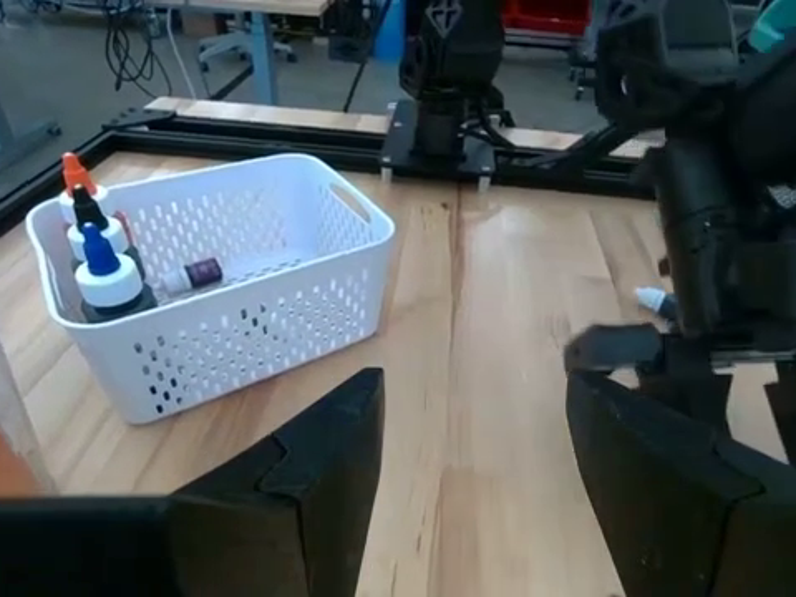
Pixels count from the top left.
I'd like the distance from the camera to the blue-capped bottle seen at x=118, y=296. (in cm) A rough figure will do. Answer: Somewhere near 26 cm.
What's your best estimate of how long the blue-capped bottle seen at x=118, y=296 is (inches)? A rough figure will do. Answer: My estimate is 2 in.
